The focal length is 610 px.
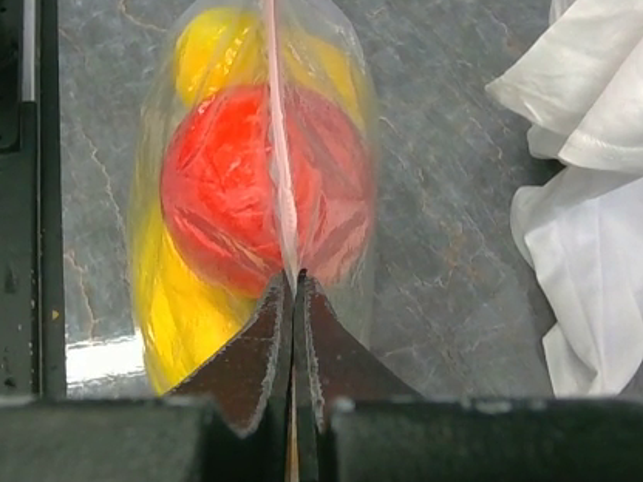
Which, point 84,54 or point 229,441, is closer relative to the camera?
point 229,441

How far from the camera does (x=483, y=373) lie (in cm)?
45.6

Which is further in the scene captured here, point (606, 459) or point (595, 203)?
point (595, 203)

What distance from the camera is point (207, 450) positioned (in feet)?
0.13

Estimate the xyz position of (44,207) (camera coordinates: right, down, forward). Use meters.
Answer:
(-0.216, -0.026, 0.461)

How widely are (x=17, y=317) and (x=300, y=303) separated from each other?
1.185 ft

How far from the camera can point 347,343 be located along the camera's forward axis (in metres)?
0.10

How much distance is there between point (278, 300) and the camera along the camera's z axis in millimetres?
127

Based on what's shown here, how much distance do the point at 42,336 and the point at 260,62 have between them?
0.30m

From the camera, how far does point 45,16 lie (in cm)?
53.7

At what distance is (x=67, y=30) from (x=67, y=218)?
19.5cm

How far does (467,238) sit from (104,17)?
38.5 centimetres

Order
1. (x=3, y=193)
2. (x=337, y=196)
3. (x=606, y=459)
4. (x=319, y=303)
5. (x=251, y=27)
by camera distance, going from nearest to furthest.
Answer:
(x=606, y=459), (x=319, y=303), (x=337, y=196), (x=251, y=27), (x=3, y=193)

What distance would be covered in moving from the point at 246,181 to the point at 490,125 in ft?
1.38

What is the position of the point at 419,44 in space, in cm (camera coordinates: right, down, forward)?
(9.7, -19.5, 59.1)

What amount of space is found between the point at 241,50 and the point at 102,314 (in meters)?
0.27

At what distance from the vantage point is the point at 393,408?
0.04 meters

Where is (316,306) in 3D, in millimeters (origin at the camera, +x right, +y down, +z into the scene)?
(-1, 13, 123)

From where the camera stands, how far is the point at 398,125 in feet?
1.78

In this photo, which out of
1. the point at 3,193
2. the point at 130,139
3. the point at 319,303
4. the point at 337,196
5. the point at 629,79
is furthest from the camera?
the point at 130,139

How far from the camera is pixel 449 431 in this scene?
0.112 ft

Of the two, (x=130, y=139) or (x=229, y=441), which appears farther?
(x=130, y=139)

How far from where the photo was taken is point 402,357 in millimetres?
451
